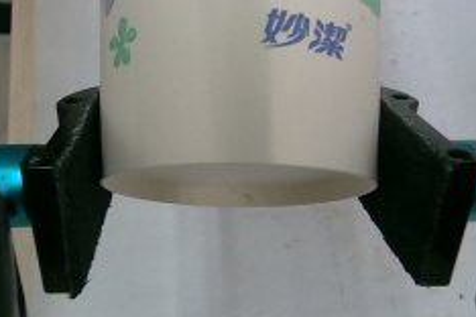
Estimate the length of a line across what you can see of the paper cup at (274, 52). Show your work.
Real size ≈ 5.5 cm
Edge pixels: (102, 52), (379, 52)
Size in pixels = 379 - 102 = 277 px
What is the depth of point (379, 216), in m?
0.098
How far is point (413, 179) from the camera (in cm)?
8.5
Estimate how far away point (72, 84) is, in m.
0.235
